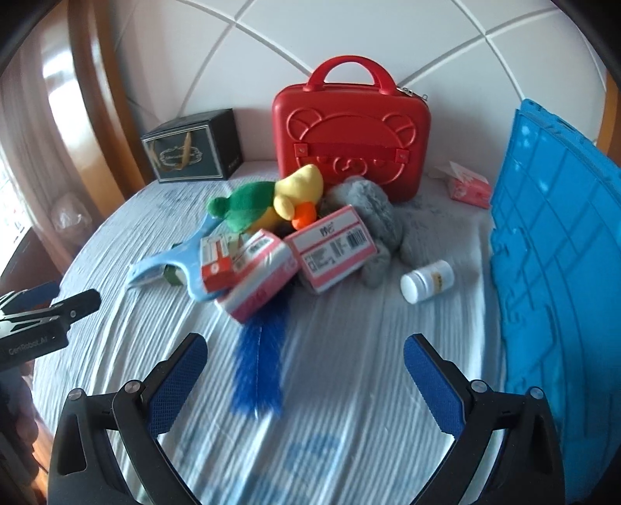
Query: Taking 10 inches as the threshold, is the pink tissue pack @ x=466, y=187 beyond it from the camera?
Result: Yep
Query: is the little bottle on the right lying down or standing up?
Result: It's lying on its side.
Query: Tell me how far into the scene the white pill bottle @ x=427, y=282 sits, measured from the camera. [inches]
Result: 11.5
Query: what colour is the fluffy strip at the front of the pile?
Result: It's bright blue.
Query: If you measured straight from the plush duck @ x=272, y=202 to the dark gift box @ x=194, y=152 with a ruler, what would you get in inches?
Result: 13.1
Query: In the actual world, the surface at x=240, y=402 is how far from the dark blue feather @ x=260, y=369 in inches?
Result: 2.0
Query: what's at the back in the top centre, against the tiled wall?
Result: It's a small hard case with a carry handle and an embossed bear face.
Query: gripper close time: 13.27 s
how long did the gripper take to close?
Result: 13.27 s
